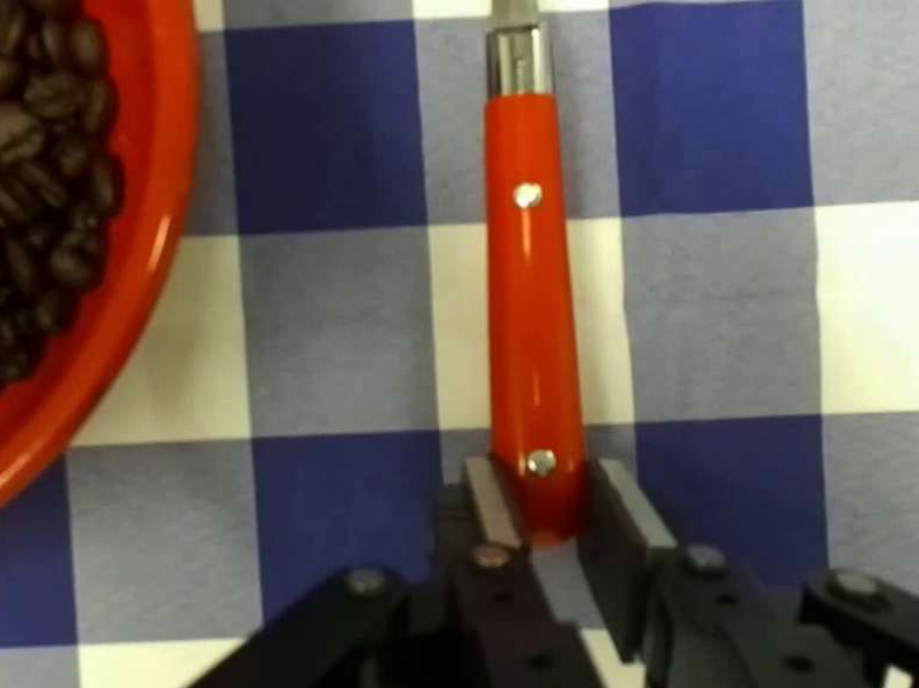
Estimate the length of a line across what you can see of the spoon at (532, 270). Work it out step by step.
True size ≈ 1.6 cm
Endpoints: (488, 274), (569, 268)
Size in the image = √((569 − 488)² + (274 − 268)²) = 81 px
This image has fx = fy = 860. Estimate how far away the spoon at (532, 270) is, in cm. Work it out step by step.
Depth = focal length × true size / size in the image = 860 × 1.6 / 81 = 17.0 cm
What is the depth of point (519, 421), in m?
0.165
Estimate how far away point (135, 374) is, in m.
0.185
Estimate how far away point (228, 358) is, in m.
0.184
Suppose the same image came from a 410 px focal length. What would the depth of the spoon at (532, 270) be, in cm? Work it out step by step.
Depth = focal length × true size / size in the image = 410 × 1.6 / 81 = 8.1 cm
